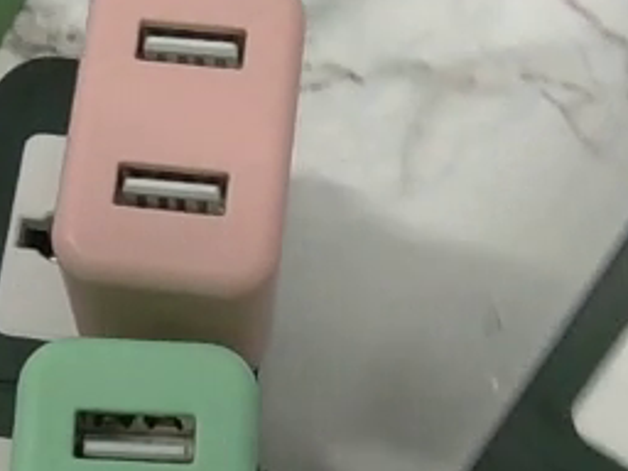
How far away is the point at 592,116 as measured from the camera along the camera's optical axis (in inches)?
7.93

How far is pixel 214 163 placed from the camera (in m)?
0.118

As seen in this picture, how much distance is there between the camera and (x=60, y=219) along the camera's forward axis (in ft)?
0.381

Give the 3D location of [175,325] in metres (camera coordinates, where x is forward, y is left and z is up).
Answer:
(0.124, 0.017, -0.011)

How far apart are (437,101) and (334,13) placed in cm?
2.9

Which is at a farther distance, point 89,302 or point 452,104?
point 452,104

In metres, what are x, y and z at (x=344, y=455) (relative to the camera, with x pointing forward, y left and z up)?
(0.189, -0.005, -0.039)

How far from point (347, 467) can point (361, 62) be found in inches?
3.10

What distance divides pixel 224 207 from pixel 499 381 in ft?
0.286

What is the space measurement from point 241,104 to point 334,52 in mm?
98

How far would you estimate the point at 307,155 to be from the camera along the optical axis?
211 millimetres

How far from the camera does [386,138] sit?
0.208 meters

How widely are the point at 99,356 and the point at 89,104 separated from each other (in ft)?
0.094

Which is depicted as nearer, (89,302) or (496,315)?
(89,302)

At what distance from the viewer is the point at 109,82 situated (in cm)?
12.1

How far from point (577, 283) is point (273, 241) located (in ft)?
0.295

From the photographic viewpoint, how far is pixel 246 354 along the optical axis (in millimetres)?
133

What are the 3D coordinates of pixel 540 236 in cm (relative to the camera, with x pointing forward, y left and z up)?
(19.6, -3.9, -0.1)

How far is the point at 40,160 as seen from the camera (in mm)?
169

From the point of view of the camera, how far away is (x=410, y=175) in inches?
8.06
